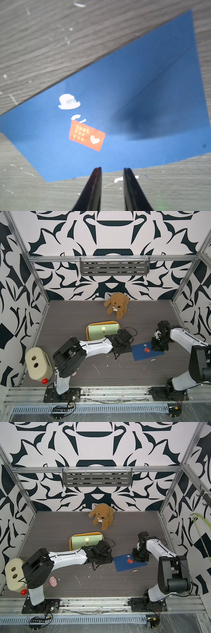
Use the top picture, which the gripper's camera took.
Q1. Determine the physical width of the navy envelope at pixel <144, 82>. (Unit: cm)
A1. Maybe 11.4 cm.

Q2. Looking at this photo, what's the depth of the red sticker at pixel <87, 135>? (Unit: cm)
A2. Maybe 12.7 cm.

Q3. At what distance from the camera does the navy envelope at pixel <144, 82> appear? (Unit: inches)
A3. Roughly 3.6 in.

